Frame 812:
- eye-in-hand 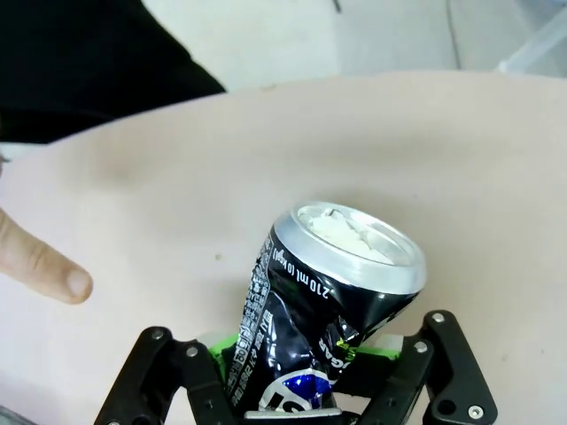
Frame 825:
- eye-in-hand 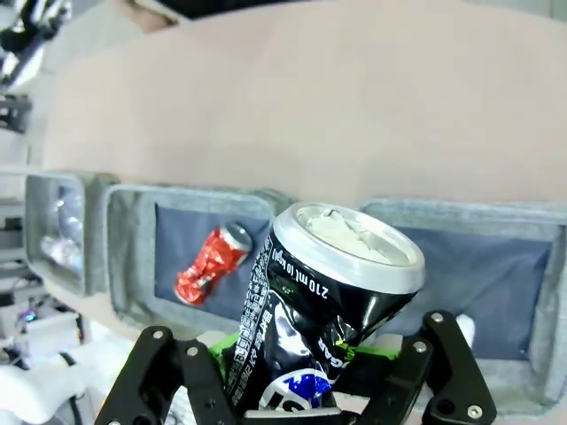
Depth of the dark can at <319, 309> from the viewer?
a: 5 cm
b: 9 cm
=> b
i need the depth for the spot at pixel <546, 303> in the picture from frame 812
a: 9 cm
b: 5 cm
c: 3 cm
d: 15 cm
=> d
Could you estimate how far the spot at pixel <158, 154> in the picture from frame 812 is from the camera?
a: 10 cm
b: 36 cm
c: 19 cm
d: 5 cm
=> c
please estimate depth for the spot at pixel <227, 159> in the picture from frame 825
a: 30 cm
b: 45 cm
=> b
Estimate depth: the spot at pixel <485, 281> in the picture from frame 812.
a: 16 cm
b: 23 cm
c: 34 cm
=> a
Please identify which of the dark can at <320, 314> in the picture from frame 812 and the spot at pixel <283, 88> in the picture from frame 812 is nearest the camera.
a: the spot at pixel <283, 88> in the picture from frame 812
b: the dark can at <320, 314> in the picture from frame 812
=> b
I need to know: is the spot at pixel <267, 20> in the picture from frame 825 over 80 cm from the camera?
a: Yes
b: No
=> b
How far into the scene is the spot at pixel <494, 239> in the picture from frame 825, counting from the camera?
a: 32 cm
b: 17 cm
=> a
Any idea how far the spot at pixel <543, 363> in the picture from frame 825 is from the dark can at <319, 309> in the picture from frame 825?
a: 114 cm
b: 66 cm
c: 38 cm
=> c
